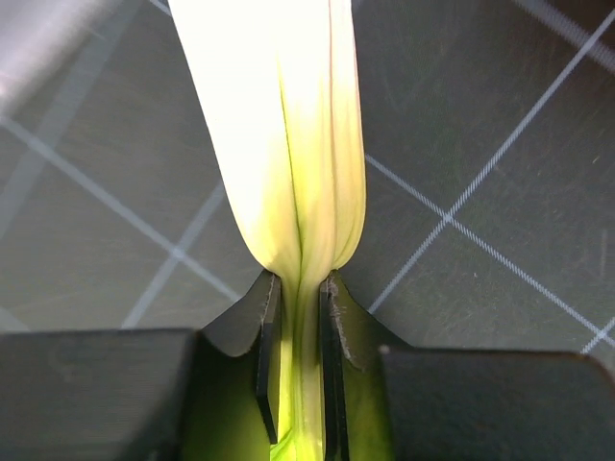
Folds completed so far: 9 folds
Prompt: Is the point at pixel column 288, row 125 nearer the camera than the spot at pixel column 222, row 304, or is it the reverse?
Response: point at pixel column 288, row 125

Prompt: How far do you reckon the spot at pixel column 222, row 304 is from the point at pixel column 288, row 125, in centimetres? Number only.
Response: 14.0

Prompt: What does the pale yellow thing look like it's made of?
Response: Soft, smooth fabric

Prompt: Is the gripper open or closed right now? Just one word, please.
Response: Closed

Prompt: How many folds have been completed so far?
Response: So far, 9 folds have been completed.

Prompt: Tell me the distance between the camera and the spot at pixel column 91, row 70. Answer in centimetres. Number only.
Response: 21.3

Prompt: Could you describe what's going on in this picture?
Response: Two dark gripper fingers are pinching a pale yellow, folded strip that looks like fabric, with a brighter yellow-green tint toward the bottom. Below it is a dark surface marked with a grid of light lines. Parts of the view are blurry, including a pale shape in the upper left corner.

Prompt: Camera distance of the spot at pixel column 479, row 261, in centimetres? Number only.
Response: 20.2

